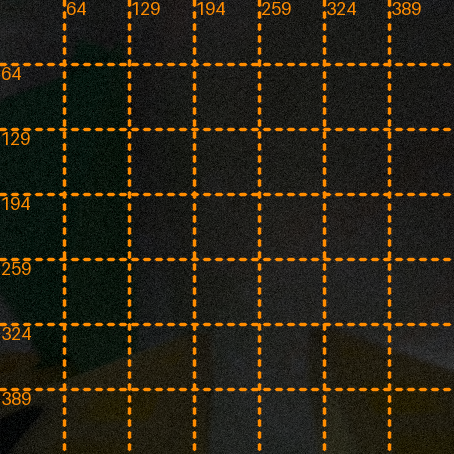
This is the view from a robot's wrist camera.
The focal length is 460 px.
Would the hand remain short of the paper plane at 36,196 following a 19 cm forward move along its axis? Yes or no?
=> no
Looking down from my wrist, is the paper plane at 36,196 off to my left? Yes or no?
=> yes
